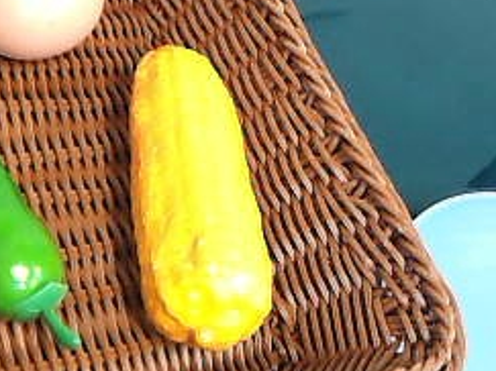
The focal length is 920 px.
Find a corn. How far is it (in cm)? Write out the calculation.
Pixel: (207, 268)
Edges: (134, 204), (251, 190)
Span in pixels = √((251 - 134)² + (204 - 190)²) = 118 px
Real span ≈ 4.3 cm
Depth = focal length · real span / span in pixels = 920 · 4.3 / 118 = 33.5 cm
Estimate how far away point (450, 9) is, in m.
0.555
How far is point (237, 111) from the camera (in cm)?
39.2
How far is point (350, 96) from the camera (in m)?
0.476
